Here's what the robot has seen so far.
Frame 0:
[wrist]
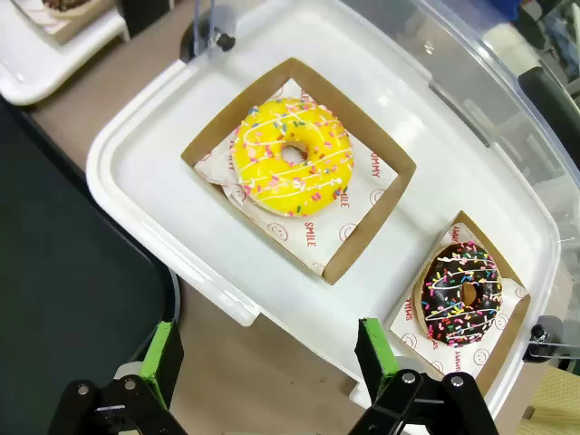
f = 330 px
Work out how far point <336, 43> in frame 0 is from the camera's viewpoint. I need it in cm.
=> 30.2cm.
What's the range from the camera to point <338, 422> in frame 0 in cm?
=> 24.5cm.
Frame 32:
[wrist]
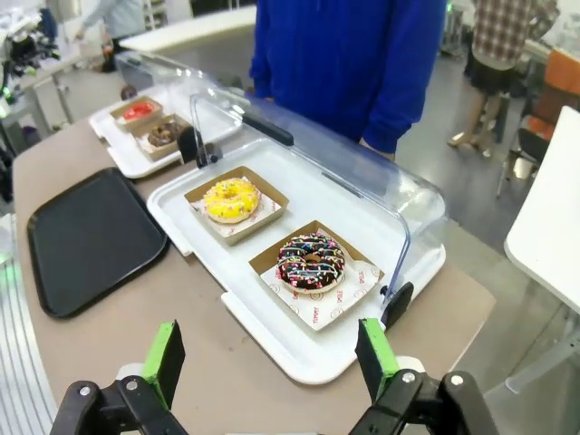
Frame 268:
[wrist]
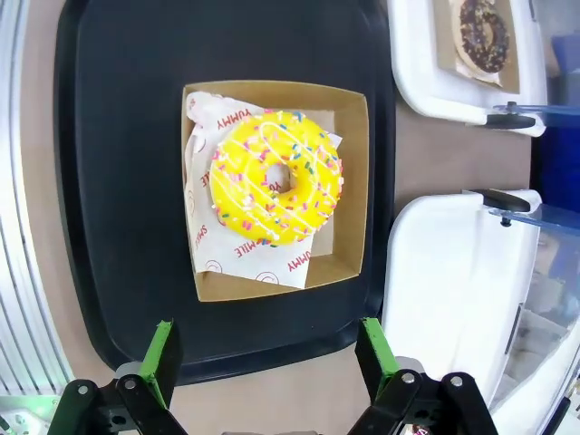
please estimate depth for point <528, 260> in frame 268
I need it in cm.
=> 40.6cm.
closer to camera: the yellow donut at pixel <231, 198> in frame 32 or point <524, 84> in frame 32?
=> The yellow donut at pixel <231, 198> in frame 32.
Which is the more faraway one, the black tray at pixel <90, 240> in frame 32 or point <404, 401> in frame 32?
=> The black tray at pixel <90, 240> in frame 32.
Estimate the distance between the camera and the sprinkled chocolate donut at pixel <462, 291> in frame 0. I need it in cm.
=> 24.8cm.
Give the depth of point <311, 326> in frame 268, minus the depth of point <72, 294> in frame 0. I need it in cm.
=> 8.2cm.
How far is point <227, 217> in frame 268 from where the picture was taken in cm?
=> 20.7cm.
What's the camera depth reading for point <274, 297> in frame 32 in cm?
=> 44.3cm.
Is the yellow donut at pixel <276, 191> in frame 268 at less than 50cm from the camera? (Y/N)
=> Y.
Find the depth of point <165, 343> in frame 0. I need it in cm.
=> 11.1cm.
